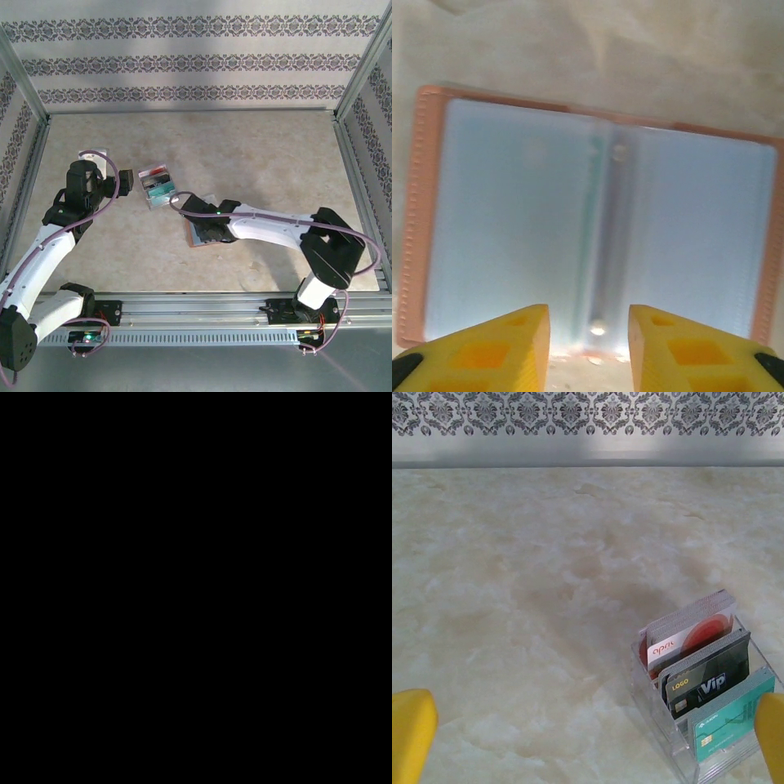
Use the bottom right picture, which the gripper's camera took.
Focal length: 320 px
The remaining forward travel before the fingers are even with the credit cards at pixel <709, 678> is 13.6 cm.
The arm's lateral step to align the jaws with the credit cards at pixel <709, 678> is 9.3 cm right.
